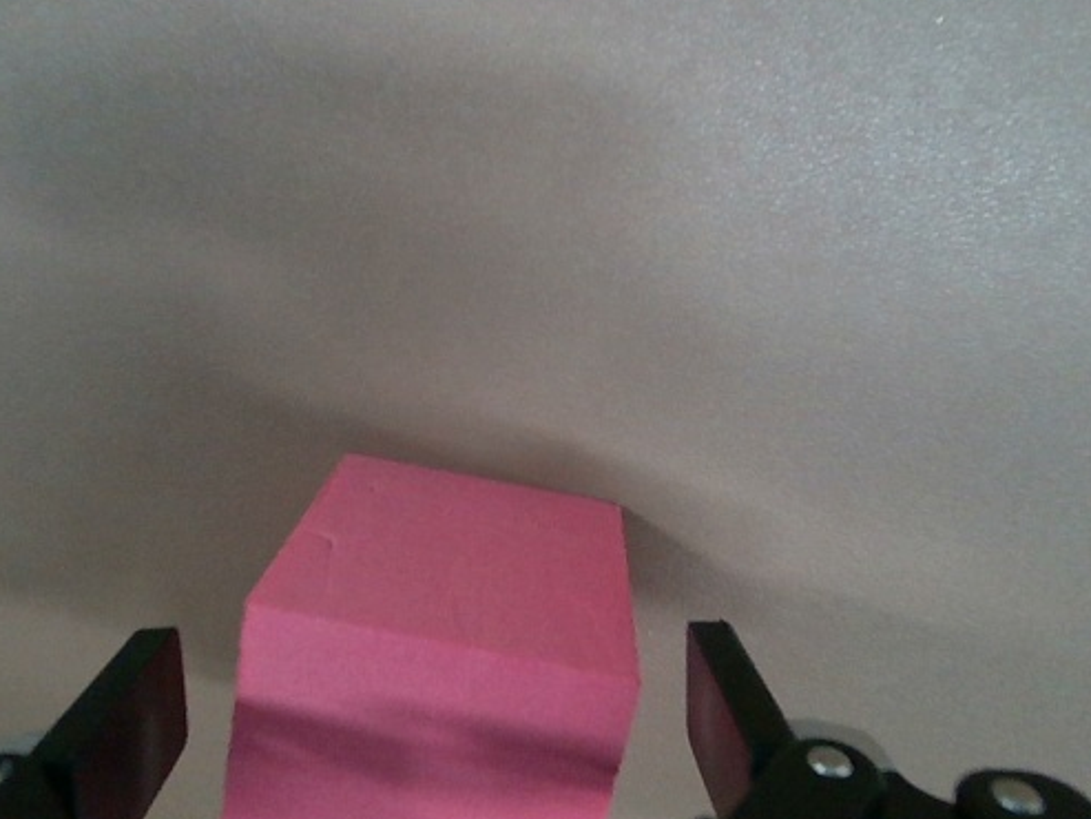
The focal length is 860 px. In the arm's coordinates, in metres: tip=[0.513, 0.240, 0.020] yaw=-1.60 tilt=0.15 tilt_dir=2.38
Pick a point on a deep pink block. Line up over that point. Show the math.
Deep pink block: pixel (441, 665)
Going straight down, the gripper lands at: (438, 636)
Offset right in the image ≈ 0.007 m
Offset up in the image ≈ 0.020 m, after correcting for the viewing angle (in raw pixels, the point is below the landing spot)
Image right, in the arm's axes = (cos(yaw), sin(yaw)) = (cos(-1.60), sin(-1.60)) = (-0.029, -1.000)
Image up, in the arm's axes = (-sin(yaw), cos(yaw)) = (1.000, -0.029)
Move = offset right × image right + offset up × image up = 0.007 × (-0.029, -1.000) + 0.020 × (1.000, -0.029) = (0.020, -0.008) m
Target = tip + move = (0.513, 0.240) + (0.020, -0.008) = (0.533, 0.232) m
Length of the move = √(0.020² + (-0.008)²) = 0.022 m
Lined up to begin with (within 0.02 m)? 0.022 ≥ 0.02, so no
